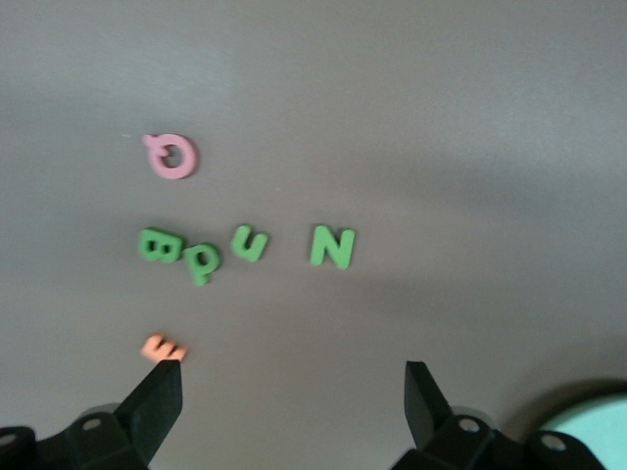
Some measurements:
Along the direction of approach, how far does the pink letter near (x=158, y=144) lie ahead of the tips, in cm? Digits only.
12.1
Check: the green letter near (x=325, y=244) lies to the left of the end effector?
Nope
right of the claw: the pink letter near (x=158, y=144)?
Nope
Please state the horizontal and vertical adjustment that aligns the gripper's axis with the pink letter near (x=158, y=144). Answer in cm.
left by 10.5, up by 12.1
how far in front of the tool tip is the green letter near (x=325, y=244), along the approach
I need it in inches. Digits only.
5.3
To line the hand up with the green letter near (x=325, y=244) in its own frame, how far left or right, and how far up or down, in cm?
right by 1.7, up by 4.7
